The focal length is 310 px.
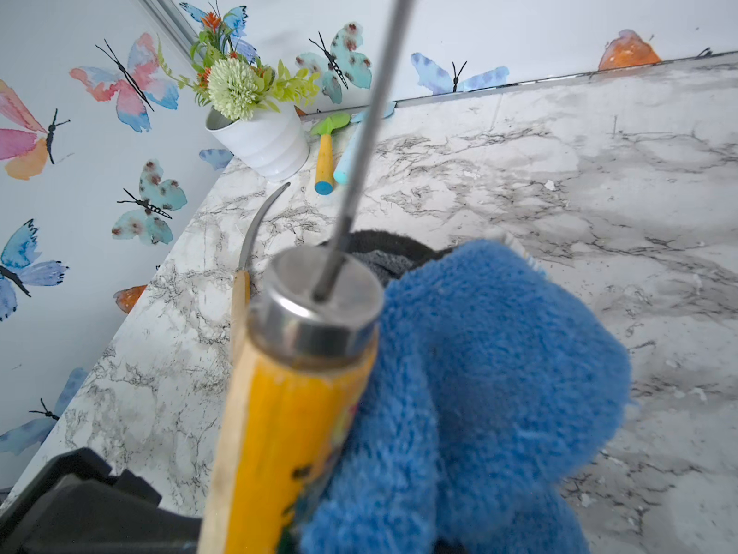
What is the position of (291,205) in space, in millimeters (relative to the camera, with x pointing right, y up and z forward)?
(-119, 102, 475)

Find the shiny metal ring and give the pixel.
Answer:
[315,306]

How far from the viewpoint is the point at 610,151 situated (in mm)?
299

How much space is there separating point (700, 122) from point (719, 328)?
0.19 meters

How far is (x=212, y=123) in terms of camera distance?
17.45 inches

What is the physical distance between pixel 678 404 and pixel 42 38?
81.3 cm

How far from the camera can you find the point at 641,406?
0.20 m

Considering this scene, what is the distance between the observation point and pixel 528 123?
0.36m

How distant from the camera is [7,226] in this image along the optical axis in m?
0.45

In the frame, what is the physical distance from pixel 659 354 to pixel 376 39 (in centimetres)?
48.9

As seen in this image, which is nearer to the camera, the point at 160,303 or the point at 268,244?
the point at 268,244

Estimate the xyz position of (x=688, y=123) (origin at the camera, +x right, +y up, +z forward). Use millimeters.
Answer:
(293, 131, 280)

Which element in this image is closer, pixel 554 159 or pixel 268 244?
pixel 554 159

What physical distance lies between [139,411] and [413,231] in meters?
0.41

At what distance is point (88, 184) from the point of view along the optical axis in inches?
20.07

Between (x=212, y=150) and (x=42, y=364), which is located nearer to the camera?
(x=42, y=364)

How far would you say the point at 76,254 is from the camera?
1.673 ft

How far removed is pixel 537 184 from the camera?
1.036ft
